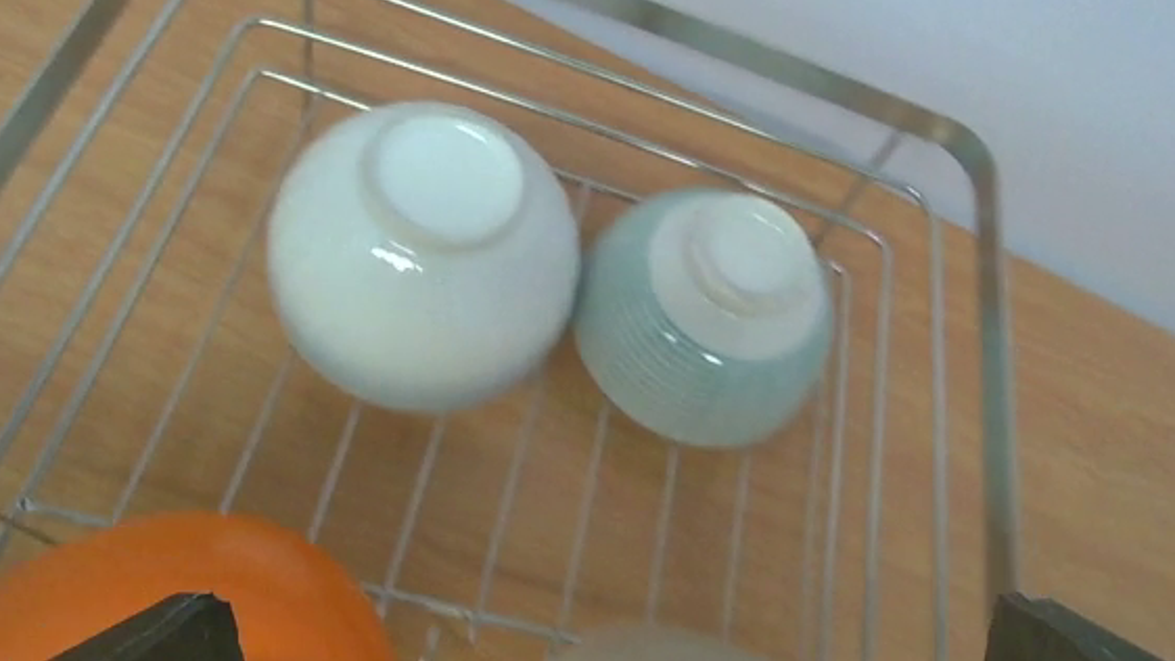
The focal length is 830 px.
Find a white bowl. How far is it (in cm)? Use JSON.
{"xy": [421, 235], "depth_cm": 26.9}
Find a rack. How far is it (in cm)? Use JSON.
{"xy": [143, 406], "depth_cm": 30.3}
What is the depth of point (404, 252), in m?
0.269
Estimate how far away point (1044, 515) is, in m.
0.394
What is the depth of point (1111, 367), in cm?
44.8
